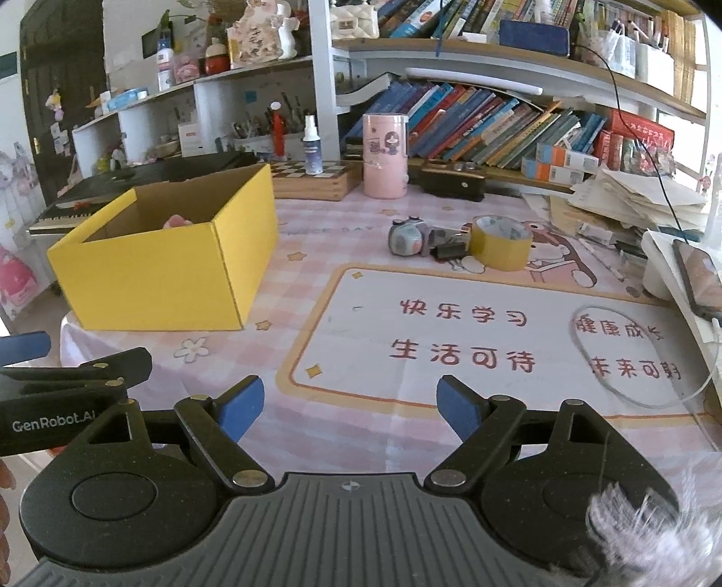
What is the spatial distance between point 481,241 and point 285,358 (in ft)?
0.923

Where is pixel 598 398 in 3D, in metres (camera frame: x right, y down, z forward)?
(0.219, 0.087, 0.227)

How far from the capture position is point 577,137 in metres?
0.581

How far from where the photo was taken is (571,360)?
26.9 centimetres

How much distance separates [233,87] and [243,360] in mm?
996

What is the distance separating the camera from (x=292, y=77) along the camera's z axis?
0.885m

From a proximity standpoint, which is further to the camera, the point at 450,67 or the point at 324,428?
the point at 450,67

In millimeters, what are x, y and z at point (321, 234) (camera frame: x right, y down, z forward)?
(-41, -100, 502)

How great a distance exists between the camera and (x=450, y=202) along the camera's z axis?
602 millimetres

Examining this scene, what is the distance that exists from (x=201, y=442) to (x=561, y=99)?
0.896 meters

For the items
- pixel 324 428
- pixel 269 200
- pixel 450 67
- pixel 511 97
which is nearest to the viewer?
pixel 324 428

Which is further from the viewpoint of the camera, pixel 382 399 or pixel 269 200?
pixel 269 200

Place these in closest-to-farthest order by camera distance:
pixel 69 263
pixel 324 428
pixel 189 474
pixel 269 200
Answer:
1. pixel 189 474
2. pixel 324 428
3. pixel 69 263
4. pixel 269 200

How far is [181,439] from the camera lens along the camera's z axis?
7.9cm

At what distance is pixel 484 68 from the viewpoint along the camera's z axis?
0.626m

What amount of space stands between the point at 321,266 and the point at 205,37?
0.972 meters

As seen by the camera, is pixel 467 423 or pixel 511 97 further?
pixel 511 97

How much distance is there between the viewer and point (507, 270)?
0.396m

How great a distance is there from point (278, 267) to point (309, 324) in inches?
4.87

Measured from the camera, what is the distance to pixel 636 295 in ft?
1.110

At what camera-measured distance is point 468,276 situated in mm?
391

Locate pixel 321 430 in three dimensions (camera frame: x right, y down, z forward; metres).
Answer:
(-0.020, 0.098, 0.240)

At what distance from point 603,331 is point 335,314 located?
0.977 feet
